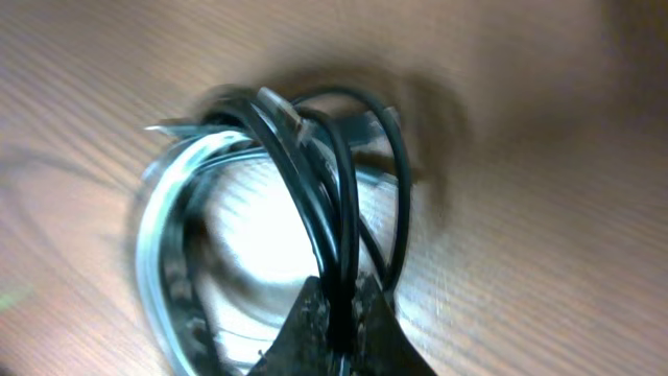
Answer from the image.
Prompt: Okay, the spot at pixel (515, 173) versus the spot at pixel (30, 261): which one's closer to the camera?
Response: The spot at pixel (515, 173).

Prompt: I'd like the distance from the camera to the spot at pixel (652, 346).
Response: 13.9 cm.

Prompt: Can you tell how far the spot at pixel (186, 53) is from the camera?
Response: 18.0 cm.

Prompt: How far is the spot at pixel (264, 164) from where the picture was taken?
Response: 17.4 cm.

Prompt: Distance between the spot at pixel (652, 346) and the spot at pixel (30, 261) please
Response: 35.6 cm.

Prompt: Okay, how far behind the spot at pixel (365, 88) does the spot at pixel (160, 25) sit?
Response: 2.5 cm.

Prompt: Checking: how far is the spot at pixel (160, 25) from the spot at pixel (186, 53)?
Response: 2.2 cm.

